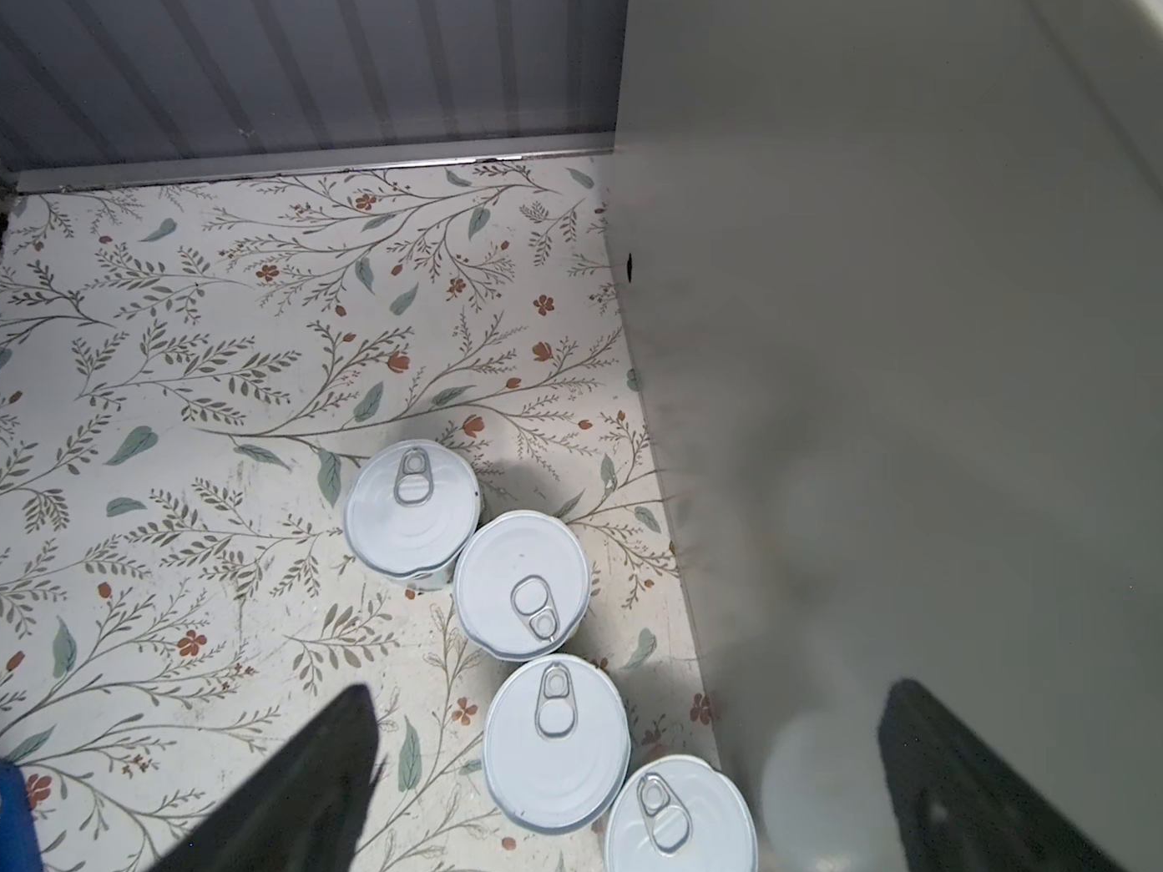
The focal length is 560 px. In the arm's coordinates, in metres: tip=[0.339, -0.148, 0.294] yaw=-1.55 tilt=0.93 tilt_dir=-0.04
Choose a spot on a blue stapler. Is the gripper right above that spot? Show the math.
Blue stapler: pixel (1, 829)
Where the gripper would land: (585, 702)
Offset right in the image ≈ -0.296 m
Offset up in the image ≈ -0.053 m
Image right, in the arm's axes = (cos(yaw), sin(yaw)) = (cos(-1.55), sin(-1.55)) = (0.021, -1.000)
Image up, in the arm's axes = (-sin(yaw), cos(yaw)) = (1.000, 0.021)
Move = offset right * image right + offset up * image up = -0.296 * (0.021, -1.000) + (-0.053) * (1.000, 0.021) = (-0.059, 0.295) m
Goal = tip + move = (0.339, -0.148) + (-0.059, 0.295) = (0.280, 0.147) m
Distance to move = sqrt((-0.059)^2 + 0.295^2) = 0.301 m
Lined up (within 0.02 m)? 0.301 >= 0.02, so no
